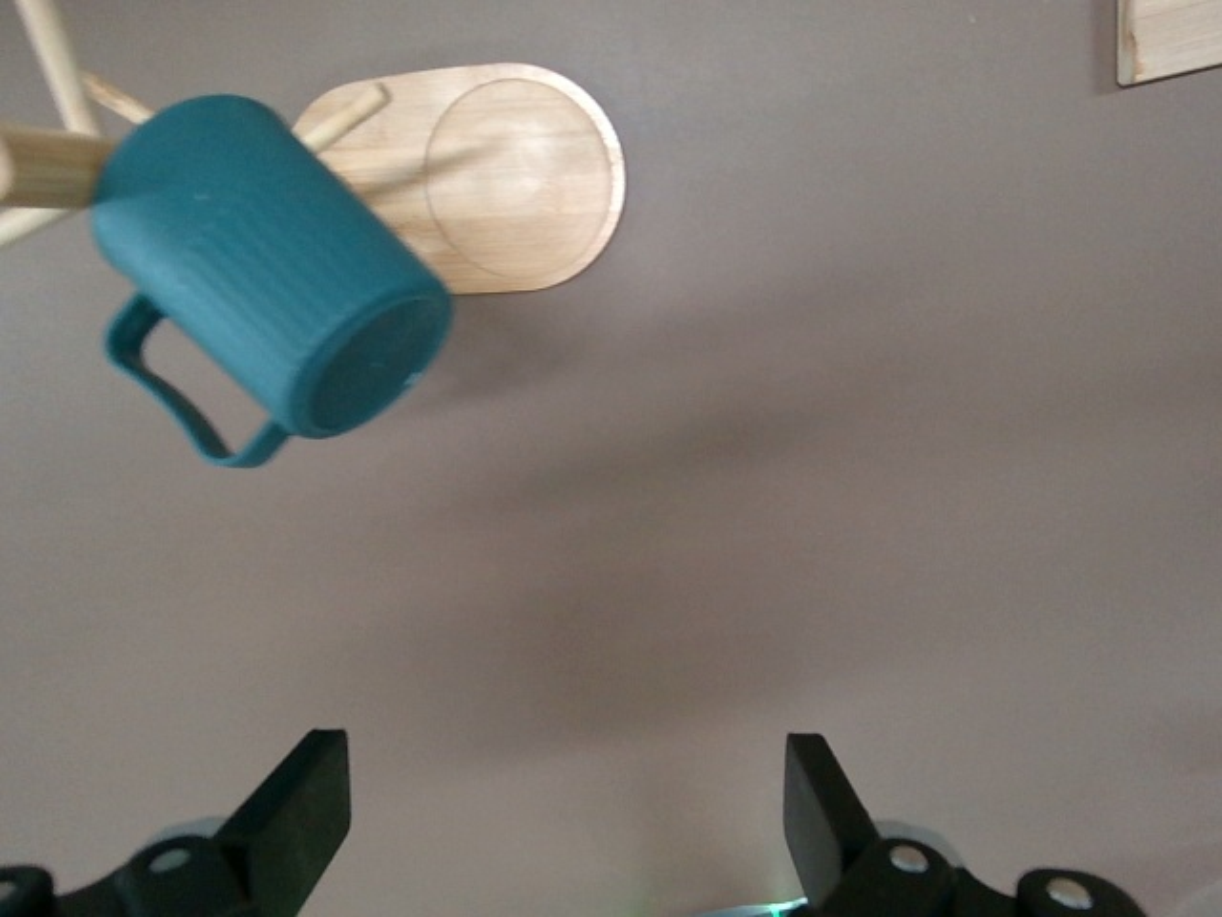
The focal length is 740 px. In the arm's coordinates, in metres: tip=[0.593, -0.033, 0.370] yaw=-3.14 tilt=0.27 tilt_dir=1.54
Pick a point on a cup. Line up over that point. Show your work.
Cup: at (243, 243)
Going straight down, the gripper lands at: (606, 366)
Gap right in the picture ≈ -0.110 m
Gap up in the picture ≈ 0.102 m
Picture right, in the arm's axes = (cos(yaw), sin(yaw)) = (cos(-3.14), sin(-3.14)) = (-1.000, -0.002)
Picture up, in the arm's axes = (-sin(yaw), cos(yaw)) = (0.002, -1.000)
Move = gap right × picture right + gap up × picture up = -0.110 × (-1.000, -0.002) + 0.102 × (0.002, -1.000) = (0.110, -0.102) m
Target = tip + move = (0.593, -0.033) + (0.110, -0.102) = (0.703, -0.135) m
Length of the move = √(0.110² + (-0.102)²) = 0.150 m
Lined up before the move (within 0.02 m)? 0.150 ≥ 0.02, so no
